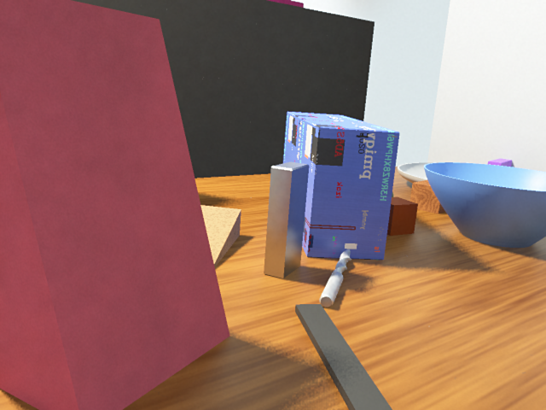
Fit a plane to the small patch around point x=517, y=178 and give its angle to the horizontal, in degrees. Roughly 62 degrees.
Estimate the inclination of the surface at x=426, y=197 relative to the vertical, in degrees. Roughly 0 degrees.
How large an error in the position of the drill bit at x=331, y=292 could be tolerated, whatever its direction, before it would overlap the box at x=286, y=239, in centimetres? Roughly 2.4 cm.
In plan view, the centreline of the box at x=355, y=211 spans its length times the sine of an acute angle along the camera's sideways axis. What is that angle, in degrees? Roughly 6 degrees.
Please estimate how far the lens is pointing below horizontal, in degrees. Roughly 13 degrees.
